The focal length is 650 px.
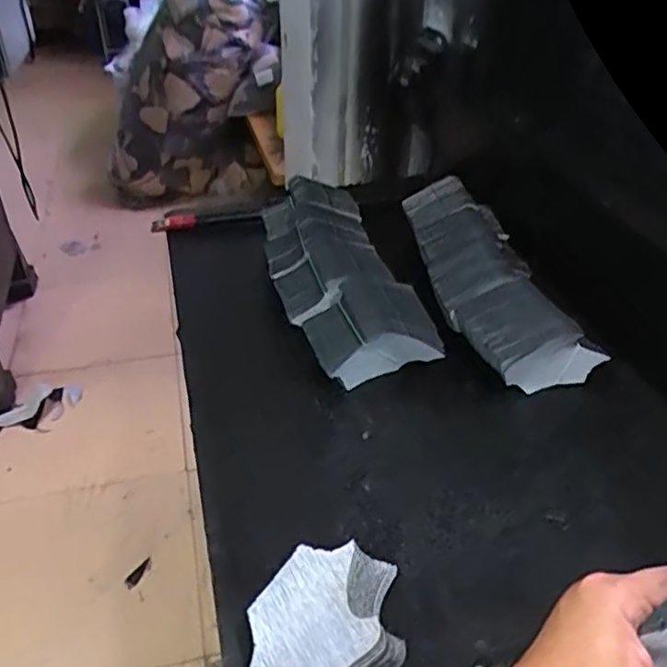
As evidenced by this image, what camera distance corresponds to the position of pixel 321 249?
924 millimetres

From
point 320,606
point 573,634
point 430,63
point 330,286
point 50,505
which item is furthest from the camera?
point 50,505

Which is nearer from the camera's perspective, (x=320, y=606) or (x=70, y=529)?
(x=320, y=606)

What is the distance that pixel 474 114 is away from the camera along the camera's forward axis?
118.4 centimetres

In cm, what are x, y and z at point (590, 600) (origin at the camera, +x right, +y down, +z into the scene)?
(11.9, 12.3, 30.2)

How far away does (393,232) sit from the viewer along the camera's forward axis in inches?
54.34

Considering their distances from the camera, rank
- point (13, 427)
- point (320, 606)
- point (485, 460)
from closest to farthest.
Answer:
point (320, 606) < point (485, 460) < point (13, 427)

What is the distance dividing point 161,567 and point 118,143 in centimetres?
166.2

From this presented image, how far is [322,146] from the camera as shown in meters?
1.634

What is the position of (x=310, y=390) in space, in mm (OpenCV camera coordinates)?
(-27, 69, 790)

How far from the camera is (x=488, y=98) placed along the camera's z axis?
45.38 inches

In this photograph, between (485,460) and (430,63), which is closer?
(485,460)

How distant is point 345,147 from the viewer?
154.7 cm

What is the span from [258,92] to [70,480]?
5.503ft

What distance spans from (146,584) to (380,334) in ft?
3.151

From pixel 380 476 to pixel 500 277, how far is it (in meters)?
0.308

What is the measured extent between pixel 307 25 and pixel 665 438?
115.7 centimetres

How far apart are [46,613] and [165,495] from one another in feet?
1.118

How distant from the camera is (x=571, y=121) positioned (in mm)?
896

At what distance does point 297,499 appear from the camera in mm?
680

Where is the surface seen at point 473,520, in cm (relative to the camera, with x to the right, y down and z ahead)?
(13.9, 18.7, 65.0)

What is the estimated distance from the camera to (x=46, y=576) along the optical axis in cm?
142.1

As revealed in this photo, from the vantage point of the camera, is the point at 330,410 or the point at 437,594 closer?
the point at 437,594
